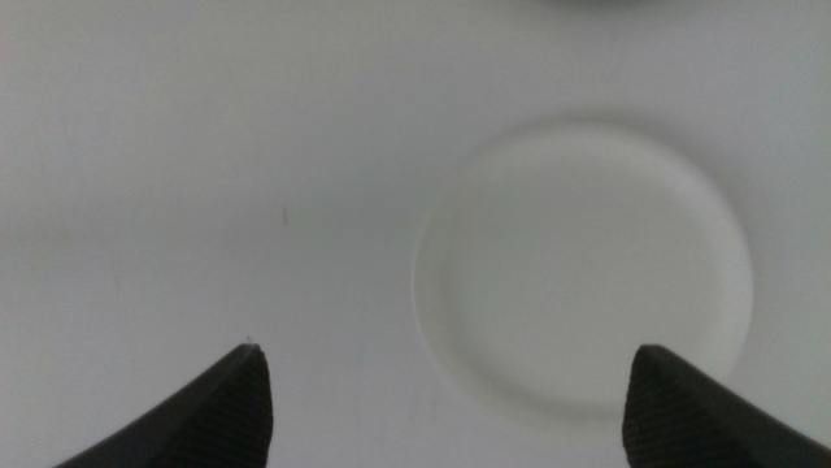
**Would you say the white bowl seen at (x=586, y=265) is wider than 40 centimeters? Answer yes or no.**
No

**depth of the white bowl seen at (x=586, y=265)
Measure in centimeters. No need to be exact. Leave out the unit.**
34

